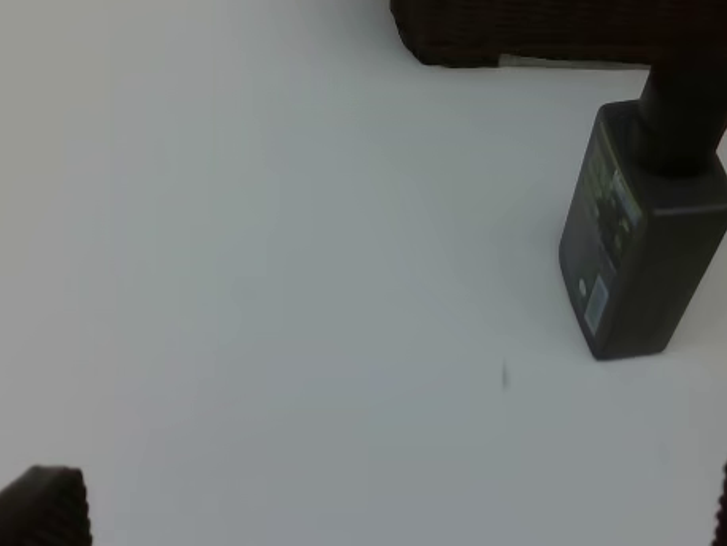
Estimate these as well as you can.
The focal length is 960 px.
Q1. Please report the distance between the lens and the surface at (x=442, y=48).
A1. About 21.2 inches

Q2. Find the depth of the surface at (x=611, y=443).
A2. About 16.2 inches

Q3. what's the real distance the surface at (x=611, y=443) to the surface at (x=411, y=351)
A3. About 3.7 inches

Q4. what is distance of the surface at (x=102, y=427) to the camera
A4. About 16.2 inches

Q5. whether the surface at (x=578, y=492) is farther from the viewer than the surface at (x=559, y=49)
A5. Nope

